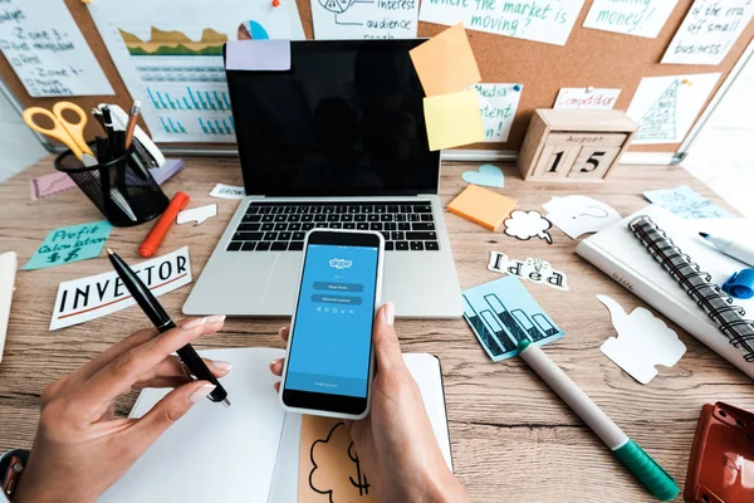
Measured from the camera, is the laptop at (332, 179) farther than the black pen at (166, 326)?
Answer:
yep
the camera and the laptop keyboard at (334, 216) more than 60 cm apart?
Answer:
nope
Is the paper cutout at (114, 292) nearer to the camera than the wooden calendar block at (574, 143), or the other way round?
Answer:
the paper cutout
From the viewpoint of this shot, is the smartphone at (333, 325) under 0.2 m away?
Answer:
nope
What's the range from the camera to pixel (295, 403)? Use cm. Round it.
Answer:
Pixel (295, 403) sits about 30 cm away.
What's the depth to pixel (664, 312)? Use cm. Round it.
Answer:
About 36 cm.
